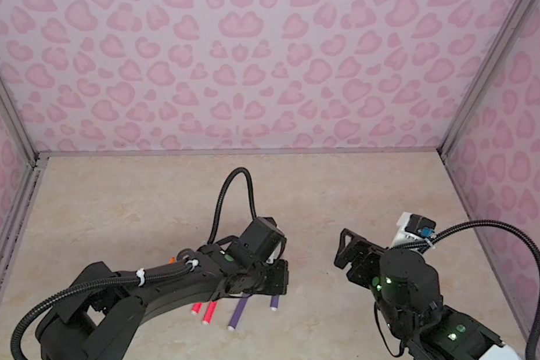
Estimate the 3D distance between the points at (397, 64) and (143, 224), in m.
0.739
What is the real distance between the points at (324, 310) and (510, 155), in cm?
57.0
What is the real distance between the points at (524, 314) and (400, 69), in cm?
62.7
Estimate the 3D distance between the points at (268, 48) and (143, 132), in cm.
41.4
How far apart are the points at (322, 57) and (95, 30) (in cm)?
53.4
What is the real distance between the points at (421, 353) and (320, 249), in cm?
48.4
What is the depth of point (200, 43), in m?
1.019
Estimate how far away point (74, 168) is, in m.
1.206
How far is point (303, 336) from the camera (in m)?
0.898
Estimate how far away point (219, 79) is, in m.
1.087
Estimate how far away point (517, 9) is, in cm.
93.0
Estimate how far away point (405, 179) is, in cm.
119.0
